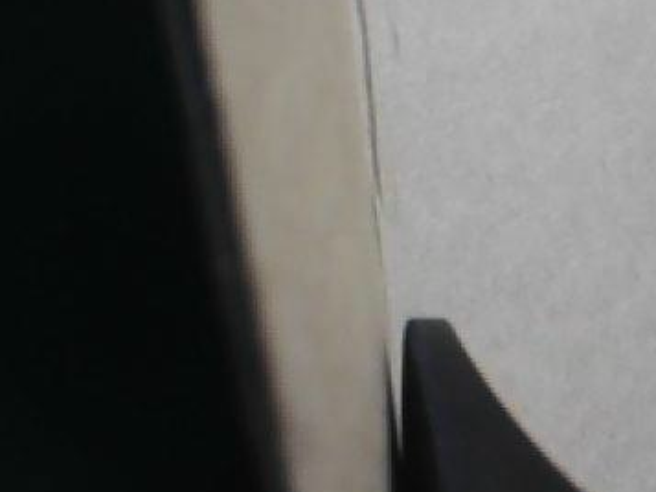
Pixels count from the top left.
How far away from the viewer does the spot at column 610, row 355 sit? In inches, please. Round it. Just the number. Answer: 8
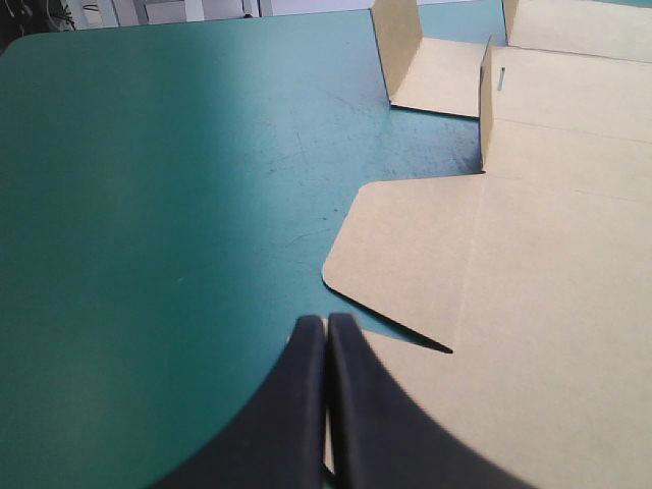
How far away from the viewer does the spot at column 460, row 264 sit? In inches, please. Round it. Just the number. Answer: 14
